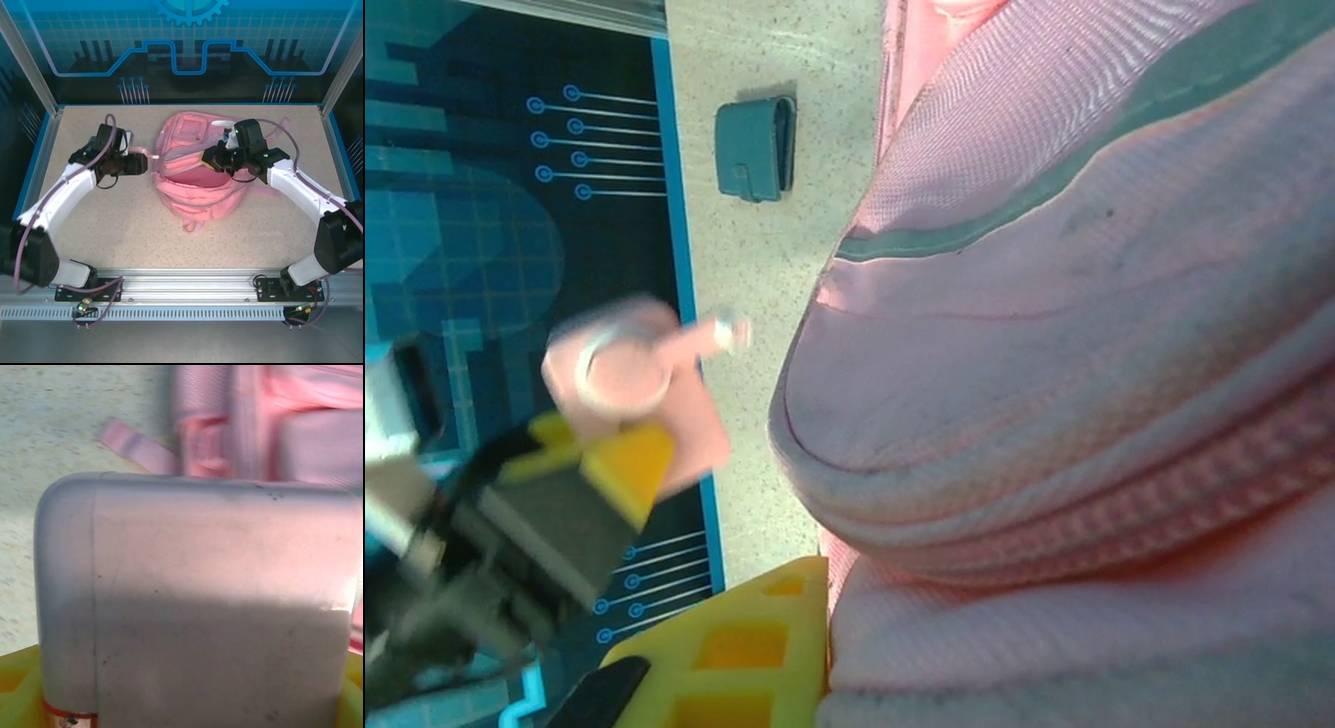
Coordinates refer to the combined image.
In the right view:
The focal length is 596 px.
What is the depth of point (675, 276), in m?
0.748
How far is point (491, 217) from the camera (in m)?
0.632
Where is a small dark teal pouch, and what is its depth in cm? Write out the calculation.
Pixel: (756, 148)
Edges: (756, 100), (756, 203)
Apparent size = 203 - 100 = 103 px
Actual size ~ 7.9 cm
Depth = focal length * actual size / apparent size = 596 * 7.9 / 103 = 45.7 cm
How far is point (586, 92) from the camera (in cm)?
68.2
